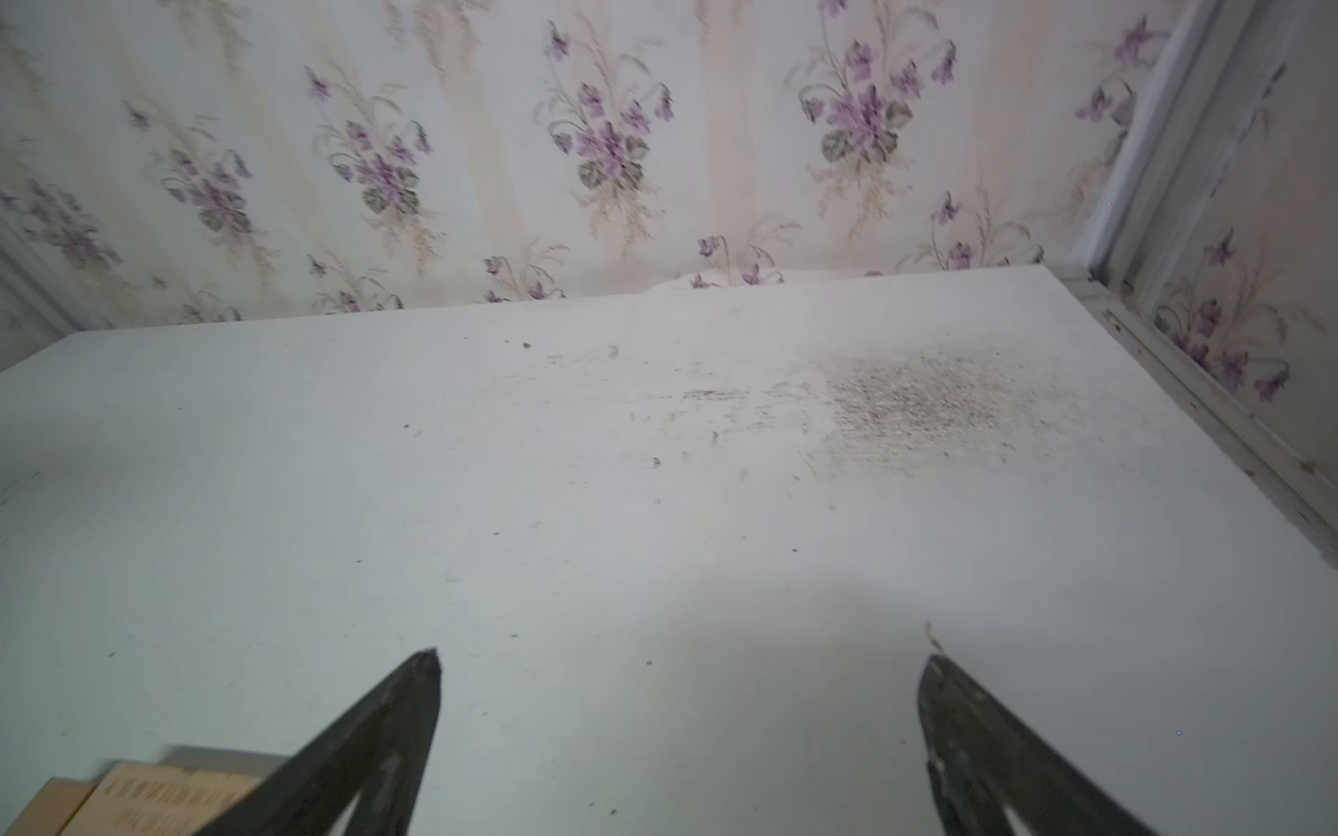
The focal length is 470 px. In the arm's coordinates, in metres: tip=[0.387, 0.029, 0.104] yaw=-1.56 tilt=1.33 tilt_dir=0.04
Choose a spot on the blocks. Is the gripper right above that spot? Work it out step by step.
Blocks: at (166, 796)
Going straight down, the gripper lands at: (713, 828)
Error right in the image: about -0.219 m
Error up in the image: about 0.011 m
Image right, in the arm's axes = (cos(yaw), sin(yaw)) = (cos(-1.56), sin(-1.56)) = (0.011, -1.000)
Image up, in the arm's axes = (-sin(yaw), cos(yaw)) = (1.000, 0.011)
Move = error right * image right + error up * image up = -0.219 * (0.011, -1.000) + 0.011 * (1.000, 0.011) = (0.009, 0.219) m
Target = tip + move = (0.387, 0.029) + (0.009, 0.219) = (0.396, 0.248) m
Length of the move = sqrt(0.009^2 + 0.219^2) = 0.219 m
Lined up (within 0.02 m)? 0.219 >= 0.02, so no
